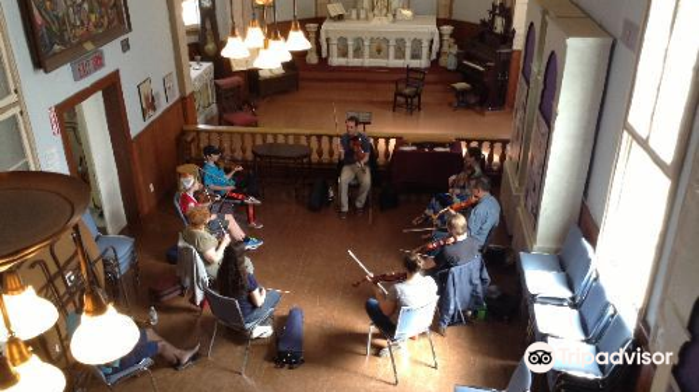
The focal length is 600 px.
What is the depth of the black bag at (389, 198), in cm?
845.3
